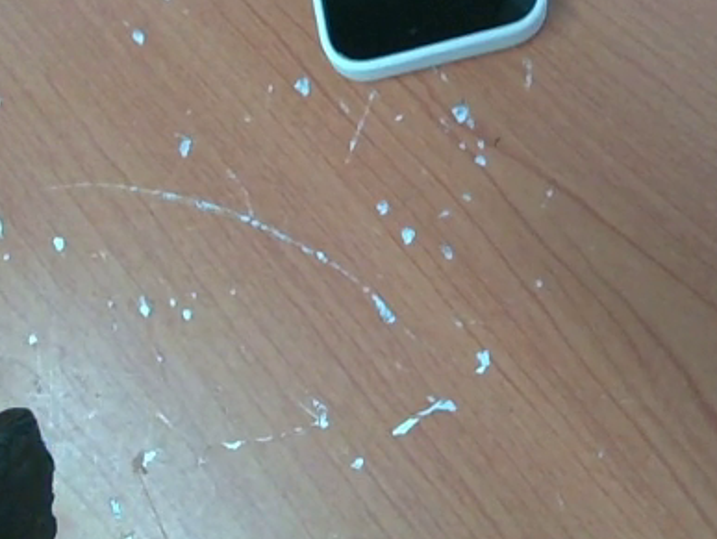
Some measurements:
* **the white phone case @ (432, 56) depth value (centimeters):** 23.1
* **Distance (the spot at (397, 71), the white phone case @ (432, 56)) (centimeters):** 1.3
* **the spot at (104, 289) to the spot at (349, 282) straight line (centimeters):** 8.5
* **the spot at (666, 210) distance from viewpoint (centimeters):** 21.6
